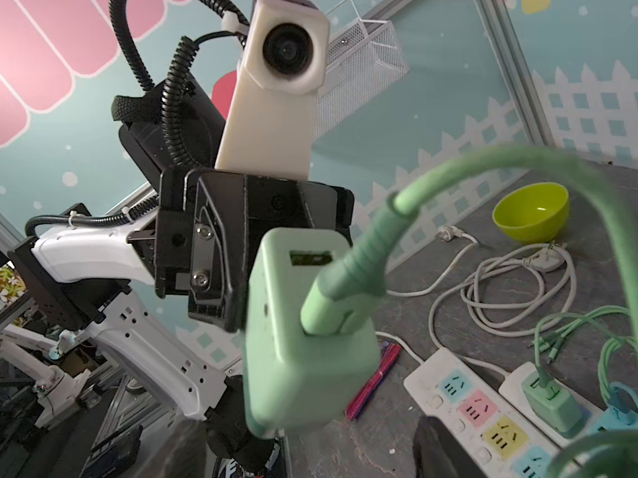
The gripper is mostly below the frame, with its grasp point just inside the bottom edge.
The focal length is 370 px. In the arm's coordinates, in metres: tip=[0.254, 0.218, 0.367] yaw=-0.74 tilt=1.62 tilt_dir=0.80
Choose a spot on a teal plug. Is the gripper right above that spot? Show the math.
Teal plug: at (621, 415)
Spot straight below the gripper: below the picture
Offset right in the picture: about 0.129 m
Offset up in the picture: about 0.160 m
Picture right, in the arm's axes = (cos(yaw), sin(yaw)) = (cos(-0.74), sin(-0.74)) = (0.738, -0.674)
Picture up, in the arm's axes = (-sin(yaw), cos(yaw)) = (0.674, 0.738)
Move = offset right * picture right + offset up * picture up = 0.129 * (0.738, -0.674) + 0.160 * (0.674, 0.738) = (0.203, 0.031) m
Target = tip + move = (0.254, 0.218) + (0.203, 0.031) = (0.457, 0.249) m
Length of the move = sqrt(0.203^2 + 0.031^2) = 0.205 m
Lined up (within 0.02 m)? 0.205 >= 0.02, so no
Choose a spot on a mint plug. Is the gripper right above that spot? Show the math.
Mint plug: at (550, 401)
Spot straight below the gripper: below the picture
Offset right in the picture: about 0.091 m
Offset up in the picture: about 0.197 m
Picture right, in the arm's axes = (cos(yaw), sin(yaw)) = (cos(-0.74), sin(-0.74)) = (0.738, -0.674)
Picture up, in the arm's axes = (-sin(yaw), cos(yaw)) = (0.674, 0.738)
Move = offset right * picture right + offset up * picture up = 0.091 * (0.738, -0.674) + 0.197 * (0.674, 0.738) = (0.200, 0.084) m
Target = tip + move = (0.254, 0.218) + (0.200, 0.084) = (0.454, 0.302) m
Length of the move = sqrt(0.200^2 + 0.084^2) = 0.217 m
Lined up (within 0.02 m)? 0.217 >= 0.02, so no
